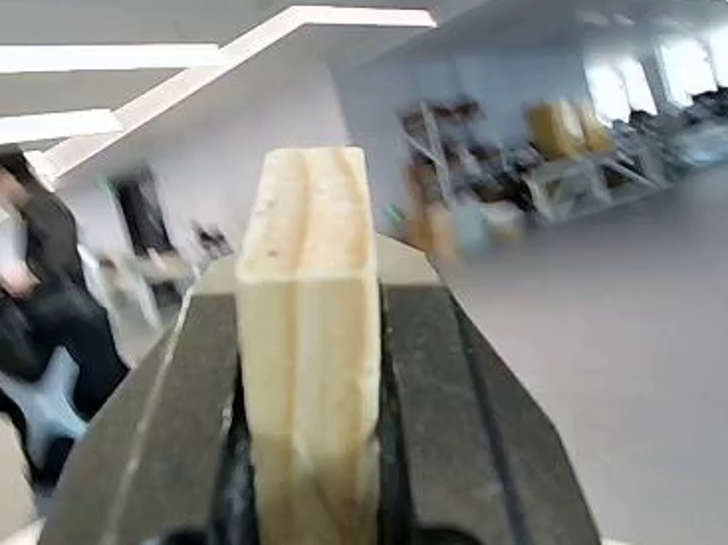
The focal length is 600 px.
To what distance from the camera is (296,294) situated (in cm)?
5.9

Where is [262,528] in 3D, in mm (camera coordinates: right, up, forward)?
(-11, -26, 64)

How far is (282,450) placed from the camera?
0.063 meters

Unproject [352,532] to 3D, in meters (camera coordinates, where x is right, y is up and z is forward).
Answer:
(-0.001, -0.027, 0.066)

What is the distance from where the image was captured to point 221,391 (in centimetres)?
6.1

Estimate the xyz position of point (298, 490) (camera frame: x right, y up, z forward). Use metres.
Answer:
(-0.007, -0.022, 0.064)

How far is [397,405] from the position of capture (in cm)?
6.3

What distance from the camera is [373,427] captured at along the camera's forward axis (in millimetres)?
64

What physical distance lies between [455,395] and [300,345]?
0.016m

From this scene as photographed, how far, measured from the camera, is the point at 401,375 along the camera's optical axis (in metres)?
0.064

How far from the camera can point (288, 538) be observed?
0.214 ft

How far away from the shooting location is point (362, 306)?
0.197ft

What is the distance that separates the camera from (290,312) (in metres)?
0.059
